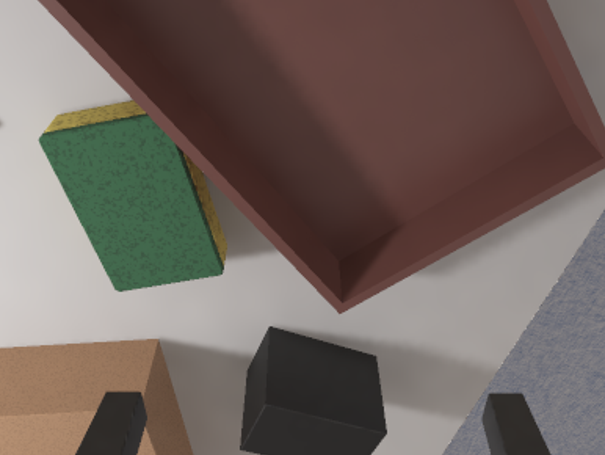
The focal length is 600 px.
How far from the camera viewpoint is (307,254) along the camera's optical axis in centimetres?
35.6

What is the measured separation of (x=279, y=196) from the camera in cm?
36.7

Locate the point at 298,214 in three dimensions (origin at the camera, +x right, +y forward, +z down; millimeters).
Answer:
(-2, 377, -8)

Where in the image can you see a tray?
(322,57)

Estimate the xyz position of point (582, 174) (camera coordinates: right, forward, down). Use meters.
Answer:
(0.147, 0.313, -0.027)

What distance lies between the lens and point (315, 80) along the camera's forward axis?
1.081ft

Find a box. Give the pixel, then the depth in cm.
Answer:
(312, 404), 38.8 cm

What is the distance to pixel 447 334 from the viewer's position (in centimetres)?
44.0

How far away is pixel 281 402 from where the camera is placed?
1.244 feet

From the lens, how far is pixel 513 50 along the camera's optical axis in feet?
1.05

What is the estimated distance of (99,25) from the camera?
28.7 cm

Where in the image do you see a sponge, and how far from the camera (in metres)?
(135, 196), 0.339 metres

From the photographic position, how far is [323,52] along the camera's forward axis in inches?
12.64
